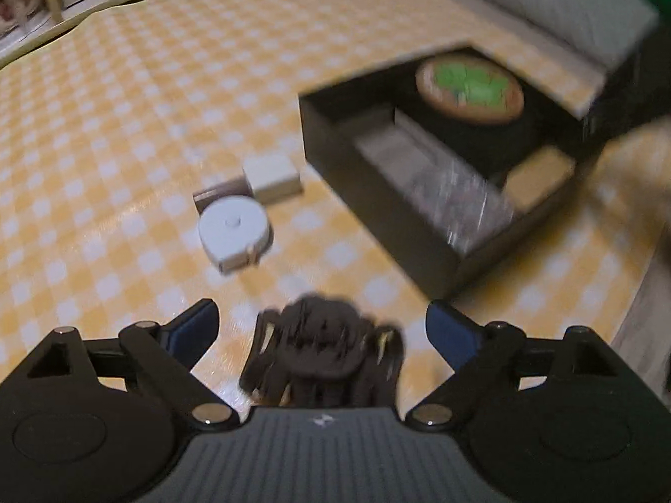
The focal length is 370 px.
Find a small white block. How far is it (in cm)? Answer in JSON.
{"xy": [271, 176], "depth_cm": 29.2}
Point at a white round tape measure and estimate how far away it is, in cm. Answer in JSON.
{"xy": [235, 226], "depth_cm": 26.7}
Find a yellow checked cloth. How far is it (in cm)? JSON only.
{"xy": [63, 172], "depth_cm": 30.5}
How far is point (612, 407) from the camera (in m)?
0.05
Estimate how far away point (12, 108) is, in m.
0.36
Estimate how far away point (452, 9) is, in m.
0.53
